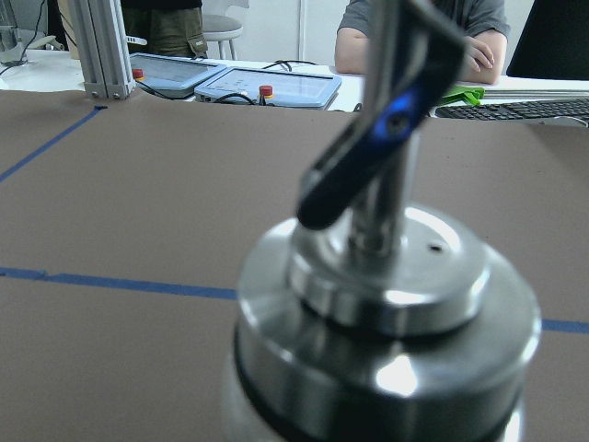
I'd like the distance from the camera to pixel column 242, row 76. Round it. -> Around 102 cm
Estimate the camera's range to pixel column 273, row 103. Round it. -> Around 87 cm
Would you say pixel column 165, row 43 or pixel column 537, row 64 is farther from the camera? -> Pixel column 165, row 43
What is the distance between the camera and pixel column 183, row 44? Round it. -> Around 154 cm
